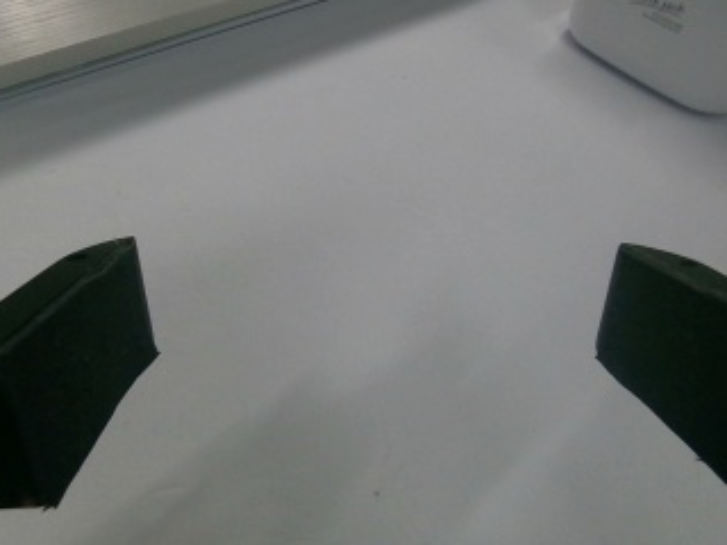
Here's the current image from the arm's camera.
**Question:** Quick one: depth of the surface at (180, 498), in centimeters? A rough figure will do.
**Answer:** about 12 centimeters

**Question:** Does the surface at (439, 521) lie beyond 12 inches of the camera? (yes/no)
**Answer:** no

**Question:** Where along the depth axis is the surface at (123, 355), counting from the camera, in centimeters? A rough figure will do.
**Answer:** about 8 centimeters

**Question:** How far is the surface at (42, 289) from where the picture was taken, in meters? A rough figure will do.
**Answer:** about 0.07 meters

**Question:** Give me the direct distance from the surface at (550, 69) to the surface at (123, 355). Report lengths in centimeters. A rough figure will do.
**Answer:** about 26 centimeters

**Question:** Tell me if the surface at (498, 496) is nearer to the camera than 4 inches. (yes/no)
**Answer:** no

